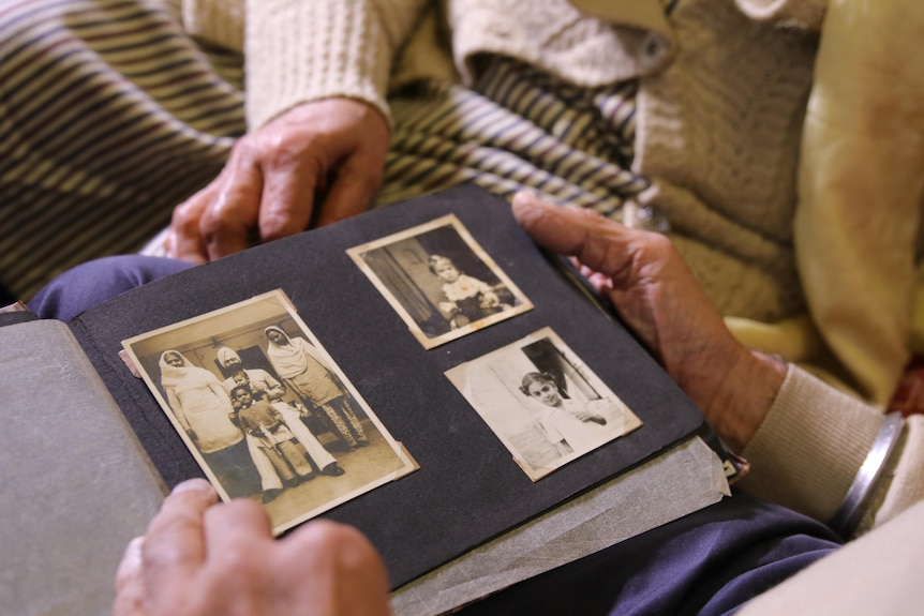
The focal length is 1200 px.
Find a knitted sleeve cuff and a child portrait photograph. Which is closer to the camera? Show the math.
Knitted sleeve cuff: pixel (810, 446), depth ≈ 59.6 cm
Child portrait photograph: pixel (542, 403), depth ≈ 52.0 cm
Depths: 52.0 < 59.6
Closer to the camera: child portrait photograph
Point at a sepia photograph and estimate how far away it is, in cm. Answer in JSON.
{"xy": [266, 408], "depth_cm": 47.9}
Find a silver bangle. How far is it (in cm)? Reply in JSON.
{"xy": [867, 476], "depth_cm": 58.6}
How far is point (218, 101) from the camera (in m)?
0.72
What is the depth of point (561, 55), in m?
0.67
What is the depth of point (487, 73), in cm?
71.0
